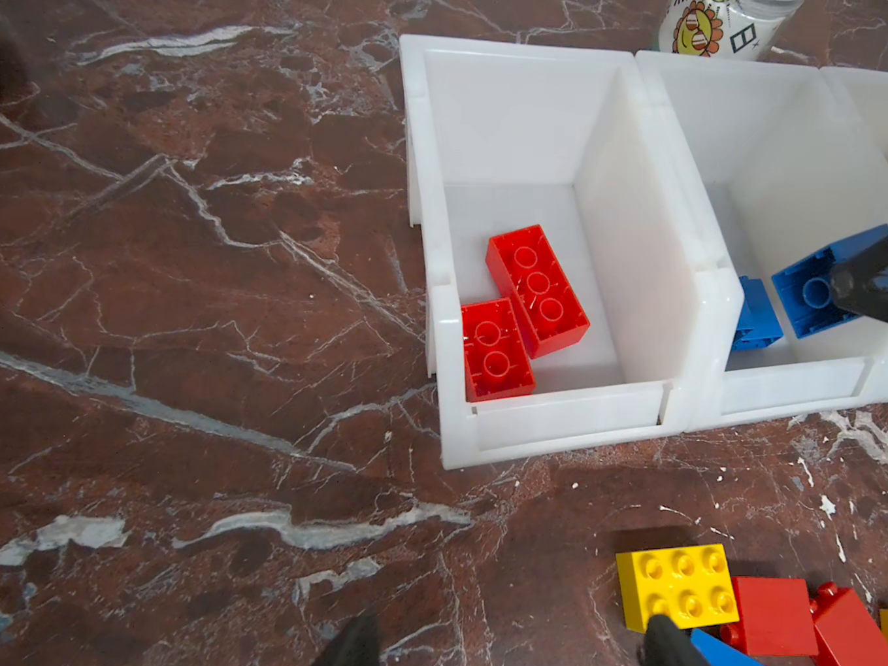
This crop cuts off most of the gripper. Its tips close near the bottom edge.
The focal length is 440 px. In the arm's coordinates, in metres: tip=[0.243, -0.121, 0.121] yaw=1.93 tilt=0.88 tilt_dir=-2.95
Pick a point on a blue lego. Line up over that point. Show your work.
Blue lego: pixel (802, 284)
Where the gripper would land: (455, 616)
Offset right in the image ≈ 0.157 m
Offset up in the image ≈ 0.136 m
Image right, in the arm's axes = (cos(yaw), sin(yaw)) = (cos(1.93), sin(1.93)) = (-0.352, 0.936)
Image up, in the arm's axes = (-sin(yaw), cos(yaw)) = (-0.936, -0.352)
Move = offset right × image right + offset up × image up = 0.157 × (-0.352, 0.936) + 0.136 × (-0.936, -0.352) = (-0.183, 0.099) m
Goal = tip + move = (0.243, -0.121) + (-0.183, 0.099) = (0.060, -0.022) m
Distance to move = √((-0.183)² + 0.099²) = 0.208 m
Lined up to begin with (within 0.02 m)? 0.208 ≥ 0.02, so no
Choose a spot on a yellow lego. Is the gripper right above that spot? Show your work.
Yellow lego: pixel (675, 581)
Where the gripper would land: (455, 616)
Offset right in the image ≈ 0.099 m
Offset up in the image ≈ 0.012 m
Image right, in the arm's axes = (cos(yaw), sin(yaw)) = (cos(1.93), sin(1.93)) = (-0.352, 0.936)
Image up, in the arm's axes = (-sin(yaw), cos(yaw)) = (-0.936, -0.352)
Move = offset right × image right + offset up × image up = 0.099 × (-0.352, 0.936) + 0.012 × (-0.936, -0.352) = (-0.046, 0.088) m
Goal = tip + move = (0.243, -0.121) + (-0.046, 0.088) = (0.197, -0.033) m
Distance to move = √((-0.046)² + 0.088²) = 0.099 m
Lined up (within 0.02 m)? 0.099 ≥ 0.02, so no
